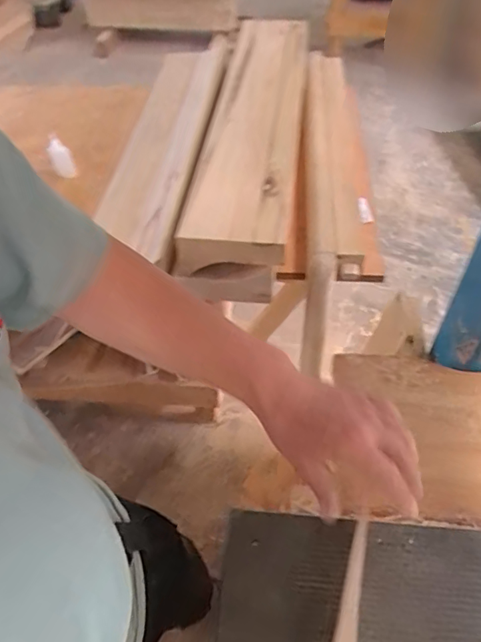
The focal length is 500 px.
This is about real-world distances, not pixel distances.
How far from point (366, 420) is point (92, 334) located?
257mm

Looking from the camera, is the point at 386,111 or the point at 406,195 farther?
the point at 386,111

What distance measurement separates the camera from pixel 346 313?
1.738 m

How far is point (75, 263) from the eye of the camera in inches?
16.38

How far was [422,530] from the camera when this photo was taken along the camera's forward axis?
0.478 meters

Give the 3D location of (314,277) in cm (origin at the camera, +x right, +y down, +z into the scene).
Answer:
(12.7, -7.5, 85.5)

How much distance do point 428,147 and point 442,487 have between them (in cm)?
186.4

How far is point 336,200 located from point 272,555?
68.4cm

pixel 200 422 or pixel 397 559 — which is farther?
pixel 200 422

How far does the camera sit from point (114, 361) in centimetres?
139.0

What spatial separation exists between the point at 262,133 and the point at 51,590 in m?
0.889

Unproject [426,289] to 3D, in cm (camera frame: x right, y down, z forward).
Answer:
(66.4, -11.3, 177.4)

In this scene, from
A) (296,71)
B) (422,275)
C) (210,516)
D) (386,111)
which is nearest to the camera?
(296,71)

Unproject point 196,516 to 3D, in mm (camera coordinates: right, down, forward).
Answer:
(-117, 524, 1327)

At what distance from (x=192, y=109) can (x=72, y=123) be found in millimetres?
400

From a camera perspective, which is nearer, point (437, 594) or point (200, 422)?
point (437, 594)

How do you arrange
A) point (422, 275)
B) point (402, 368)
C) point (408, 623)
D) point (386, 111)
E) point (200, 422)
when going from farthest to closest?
1. point (386, 111)
2. point (422, 275)
3. point (200, 422)
4. point (402, 368)
5. point (408, 623)

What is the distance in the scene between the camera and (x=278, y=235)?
0.723 metres

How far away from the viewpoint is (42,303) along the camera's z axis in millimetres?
394

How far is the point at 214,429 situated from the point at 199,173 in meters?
0.848

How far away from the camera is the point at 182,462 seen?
4.751 ft

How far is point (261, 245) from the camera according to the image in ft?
2.418

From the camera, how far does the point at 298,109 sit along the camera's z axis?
1.003 metres
